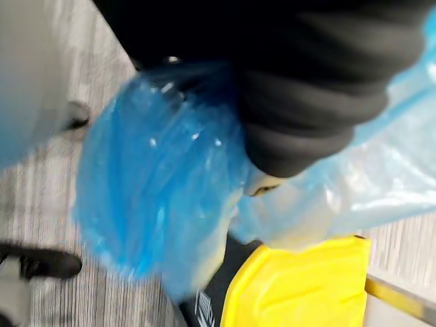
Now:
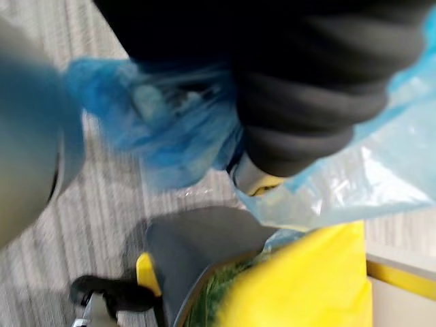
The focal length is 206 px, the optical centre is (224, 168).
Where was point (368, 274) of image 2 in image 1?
[366, 290]
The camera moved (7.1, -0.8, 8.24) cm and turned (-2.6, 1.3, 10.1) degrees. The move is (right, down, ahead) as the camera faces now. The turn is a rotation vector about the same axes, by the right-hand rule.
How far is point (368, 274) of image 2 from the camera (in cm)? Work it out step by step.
Same point in image 1: (366, 290)
Lens distortion: small
Without the rotation = (366, 290) rotated by (2.6, -1.3, -10.1) degrees = (374, 251)
Shift in y = 251 - 274 = -23 px
Pixels from centre = 251 - 168 = 83 px
Depth = (focal length · move down - pixels from centre · move ahead) / shift = (206 · (-0.8) - 83 · 8.24) / (-23) = (-164.8 - 683.92) / (-23) = -848.72 / (-23) = 36.9 cm
